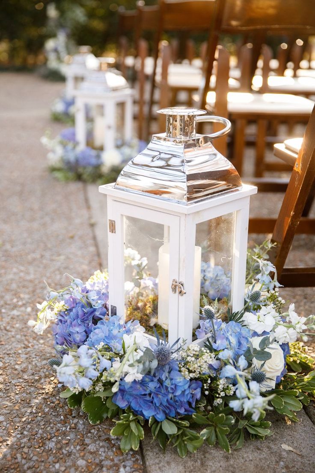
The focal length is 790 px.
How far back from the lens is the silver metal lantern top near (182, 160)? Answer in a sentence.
The distance between the lens and the silver metal lantern top near (182, 160) is 1254 millimeters.
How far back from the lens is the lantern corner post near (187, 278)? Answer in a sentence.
The distance between the lens and the lantern corner post near (187, 278) is 1264 millimeters.
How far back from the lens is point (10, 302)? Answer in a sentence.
The distance between the lens and point (10, 302) is 1747 millimeters.
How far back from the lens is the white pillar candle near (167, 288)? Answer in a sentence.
The distance between the lens and the white pillar candle near (167, 288) is 1338 millimeters.
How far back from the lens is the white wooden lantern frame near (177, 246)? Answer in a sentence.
The distance between the lens and the white wooden lantern frame near (177, 246) is 1252 millimeters.
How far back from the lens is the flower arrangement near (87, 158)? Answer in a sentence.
The distance between the lens and the flower arrangement near (87, 158) is 2820 millimeters.
